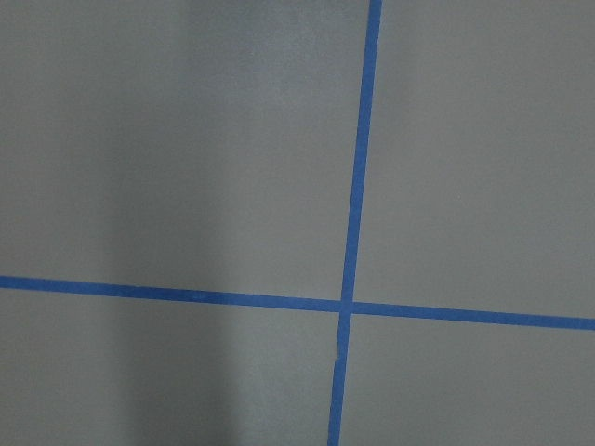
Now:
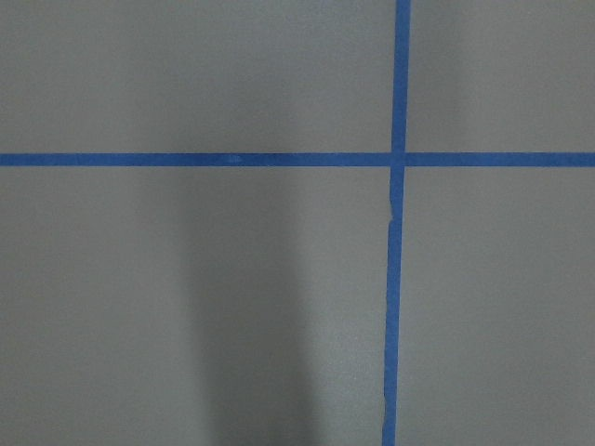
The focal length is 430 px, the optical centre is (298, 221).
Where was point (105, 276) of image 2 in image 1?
[59, 396]
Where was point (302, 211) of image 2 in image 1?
[258, 344]
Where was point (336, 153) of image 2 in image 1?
[292, 296]
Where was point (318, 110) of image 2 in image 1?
[279, 257]
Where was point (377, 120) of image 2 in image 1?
[330, 270]
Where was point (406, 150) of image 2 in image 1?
[354, 299]
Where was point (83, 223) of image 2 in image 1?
[41, 344]
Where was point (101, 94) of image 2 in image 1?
[74, 223]
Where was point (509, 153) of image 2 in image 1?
[436, 306]
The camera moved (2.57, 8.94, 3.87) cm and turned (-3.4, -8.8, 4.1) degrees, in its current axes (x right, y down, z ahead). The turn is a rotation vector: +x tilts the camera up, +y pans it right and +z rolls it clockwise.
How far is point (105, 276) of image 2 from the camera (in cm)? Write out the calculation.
Match in image 1: (59, 396)
Lens distortion: small
Without the rotation = (59, 396) rotated by (3.4, 8.8, -4.1) degrees = (154, 369)
Disparity in y = 369 − 276 = 93 px
Pixels from centre = 369 − 221 = 148 px
Depth = (focal length × move down − pixels from centre × move ahead) ÷ disparity = (430 × 8.94 − 148 × 3.87) ÷ 93 = (3844.2 − 572.76) ÷ 93 = 3271.44 ÷ 93 = 35.2 cm
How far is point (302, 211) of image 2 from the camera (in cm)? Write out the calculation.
Match in image 1: (258, 344)
Lens distortion: small
Without the rotation = (258, 344) rotated by (3.4, 8.8, -4.1) degrees = (332, 317)
Disparity in y = 317 − 211 = 106 px
Pixels from centre = 317 − 221 = 96 px
Depth = (focal length × move down − pixels from centre × move ahead) ÷ disparity = (430 × 8.94 − 96 × 3.87) ÷ 106 = (3844.2 − 371.52) ÷ 106 = 3472.68 ÷ 106 = 32.8 cm
